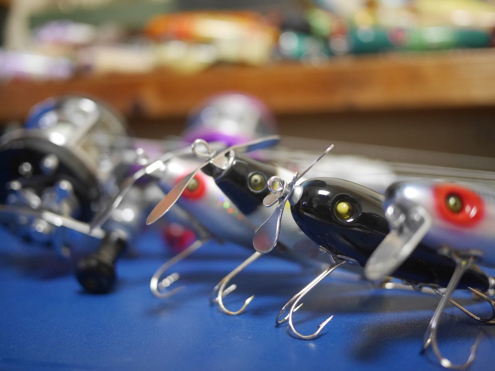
What does the lure propeller blade located at (208, 160) measure lengthwise?
Answer: Best guess, 4.9 cm.
The reel handle knob — real length?
Answer: It's 2.4 cm long.
whats closer to the camera the reel handle knob or the treble hook located at (300, 297)
Answer: Looks like the treble hook.
How much is the width of the lure propeller blade located at (208, 160)?
Answer: It measures about 0.8 cm.
need width of the reel handle knob
Answer: The reel handle knob: about 1.3 cm.
Find the true width of the lure body located at (366, 231).
Answer: I'd put it at 2.0 cm.
How far is the reel handle knob located at (101, 265) to the lure propeller blade located at (208, 160)?
Answer: Somewhere around 6.0 cm.
